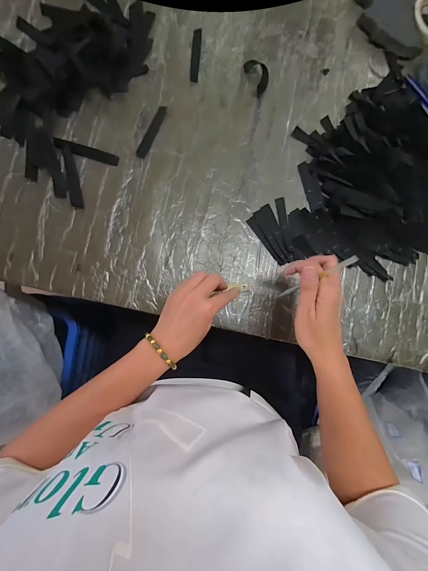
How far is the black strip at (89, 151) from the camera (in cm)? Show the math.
Endpoints: (54, 142), (118, 161)
Physical span: about 10.1 cm
Apparent span = sqrt((118 - 54)^2 + (161 - 142)^2) = 67 px
Focal length: about 250 px
Distance = focal length * physical span / apparent span = 250 * 10.1 / 67 = 37.7 cm
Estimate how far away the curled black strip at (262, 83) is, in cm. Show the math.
Endpoints: (246, 61), (263, 94)
Physical span: about 6.2 cm
Apparent span = sqrt((263 - 246)^2 + (94 - 61)^2) = 37 px
Distance = focal length * physical span / apparent span = 250 * 6.2 / 37 = 41.9 cm
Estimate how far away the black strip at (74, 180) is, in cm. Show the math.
Endpoints: (66, 145), (78, 208)
Physical span: about 9.4 cm
Apparent span = sqrt((78 - 66)^2 + (208 - 145)^2) = 64 px
Distance = focal length * physical span / apparent span = 250 * 9.4 / 64 = 36.7 cm
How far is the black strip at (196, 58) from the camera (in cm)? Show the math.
Endpoints: (198, 28), (193, 82)
Physical span: about 8.9 cm
Apparent span = sqrt((198 - 193)^2 + (82 - 28)^2) = 54 px
Distance = focal length * physical span / apparent span = 250 * 8.9 / 54 = 41.2 cm
